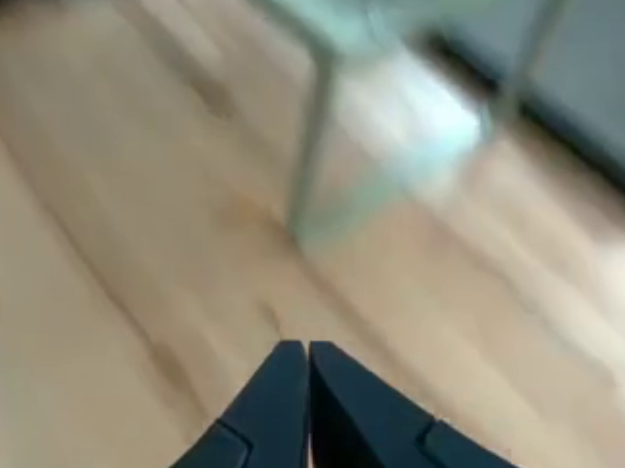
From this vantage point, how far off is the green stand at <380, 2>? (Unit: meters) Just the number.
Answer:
0.315
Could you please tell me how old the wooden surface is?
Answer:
I can't tell the age of the wooden surface from this photo.
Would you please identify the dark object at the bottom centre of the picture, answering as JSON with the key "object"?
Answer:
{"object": "gripper"}
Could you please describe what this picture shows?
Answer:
This blurry photo shows a dark gripper at the bottom edge over a light wood-grained surface, with a pale green framed object standing near the top and a dark-edged grey area in the upper right corner.
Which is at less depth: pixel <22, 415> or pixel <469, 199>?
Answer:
pixel <22, 415>
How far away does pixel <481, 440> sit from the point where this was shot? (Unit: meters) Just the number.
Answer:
0.347
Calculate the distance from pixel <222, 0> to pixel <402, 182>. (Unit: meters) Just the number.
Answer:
0.242
